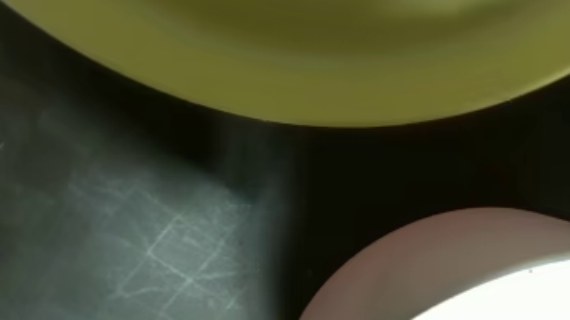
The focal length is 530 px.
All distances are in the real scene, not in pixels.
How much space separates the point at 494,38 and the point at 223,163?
6.5cm

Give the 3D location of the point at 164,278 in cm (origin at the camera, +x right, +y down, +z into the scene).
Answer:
(-3.0, 2.9, 13.1)

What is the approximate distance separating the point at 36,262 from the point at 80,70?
48 millimetres

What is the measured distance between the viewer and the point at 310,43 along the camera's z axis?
11.4 cm

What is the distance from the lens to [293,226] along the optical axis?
13.0 centimetres

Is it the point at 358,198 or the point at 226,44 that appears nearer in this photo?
the point at 226,44

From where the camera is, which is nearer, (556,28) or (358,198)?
(556,28)

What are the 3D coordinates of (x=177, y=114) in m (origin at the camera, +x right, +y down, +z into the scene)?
(-0.024, -0.010, 0.119)

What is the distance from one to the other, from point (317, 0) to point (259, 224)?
54mm

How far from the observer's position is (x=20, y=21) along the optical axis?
11.0 centimetres

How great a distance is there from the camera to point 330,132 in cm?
12.4

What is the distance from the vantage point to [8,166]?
11.8 centimetres

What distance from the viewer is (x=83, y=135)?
0.386 feet

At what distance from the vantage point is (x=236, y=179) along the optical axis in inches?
4.91

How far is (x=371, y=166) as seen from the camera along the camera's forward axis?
12.7 cm

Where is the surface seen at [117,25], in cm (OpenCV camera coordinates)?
(-3.1, -2.5, 9.9)

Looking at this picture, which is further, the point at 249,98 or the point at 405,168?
the point at 405,168

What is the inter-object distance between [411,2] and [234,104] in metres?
0.046

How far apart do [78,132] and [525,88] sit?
0.310 ft

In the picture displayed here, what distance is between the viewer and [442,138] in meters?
0.127
